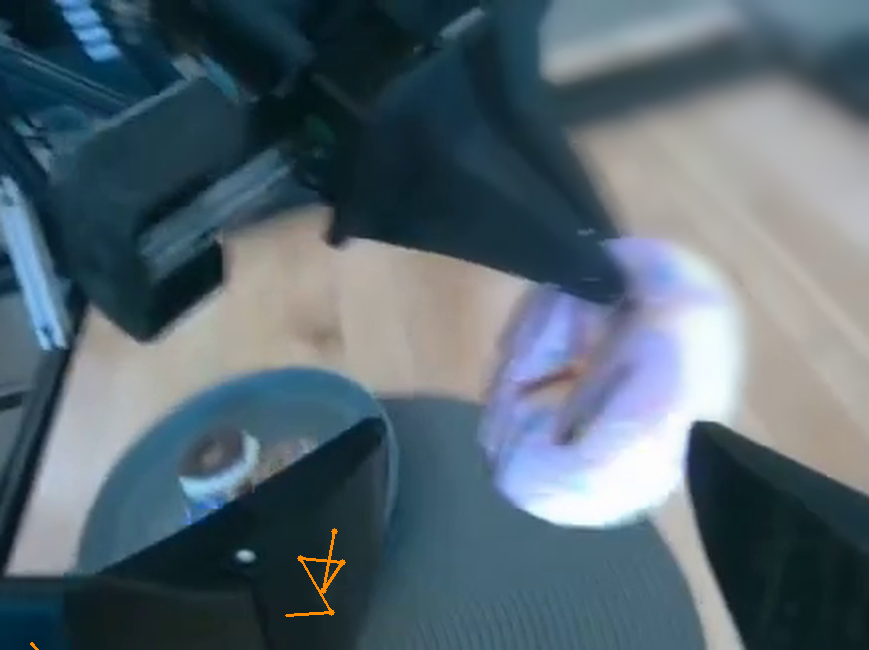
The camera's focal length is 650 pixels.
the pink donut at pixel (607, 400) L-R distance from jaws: 2.1 centimeters right
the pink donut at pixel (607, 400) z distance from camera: 16.0 centimeters
